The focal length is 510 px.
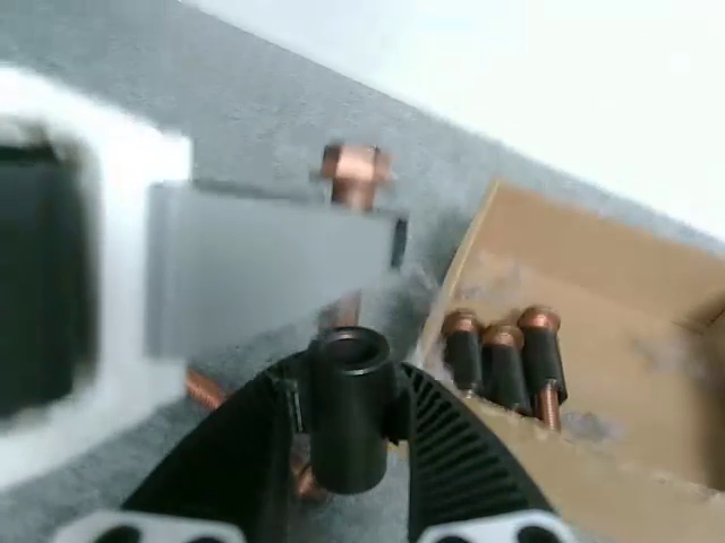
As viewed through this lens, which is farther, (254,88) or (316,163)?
(254,88)

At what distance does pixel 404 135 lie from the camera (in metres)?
0.437

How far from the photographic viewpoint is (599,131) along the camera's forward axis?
0.412 m

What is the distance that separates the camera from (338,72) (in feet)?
1.703

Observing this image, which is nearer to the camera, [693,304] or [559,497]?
[559,497]

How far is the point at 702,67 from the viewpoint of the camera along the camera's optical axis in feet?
1.162

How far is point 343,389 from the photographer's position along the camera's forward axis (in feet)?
0.360

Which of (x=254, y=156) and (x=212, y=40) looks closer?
(x=254, y=156)

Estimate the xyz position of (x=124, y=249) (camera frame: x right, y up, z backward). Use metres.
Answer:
(-0.032, 0.003, -0.066)

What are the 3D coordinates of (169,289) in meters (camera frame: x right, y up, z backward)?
(-0.028, -0.002, -0.069)

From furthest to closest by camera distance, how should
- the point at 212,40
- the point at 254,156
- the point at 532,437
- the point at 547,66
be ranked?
the point at 212,40 > the point at 547,66 > the point at 254,156 > the point at 532,437

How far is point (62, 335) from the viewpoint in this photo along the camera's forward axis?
6.1 centimetres

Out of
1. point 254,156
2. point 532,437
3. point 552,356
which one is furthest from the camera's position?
point 254,156

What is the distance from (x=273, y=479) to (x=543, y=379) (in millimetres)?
169

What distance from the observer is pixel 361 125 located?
0.437 meters

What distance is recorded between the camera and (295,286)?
0.087 m

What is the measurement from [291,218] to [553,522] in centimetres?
6.1

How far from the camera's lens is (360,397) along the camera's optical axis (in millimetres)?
111

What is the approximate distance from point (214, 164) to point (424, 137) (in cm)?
18.4

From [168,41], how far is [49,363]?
1.703 feet

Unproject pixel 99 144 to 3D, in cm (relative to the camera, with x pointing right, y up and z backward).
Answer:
(-3.3, 1.5, -6.1)

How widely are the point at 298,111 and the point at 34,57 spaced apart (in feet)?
0.704

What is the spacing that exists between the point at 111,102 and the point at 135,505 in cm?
37.9
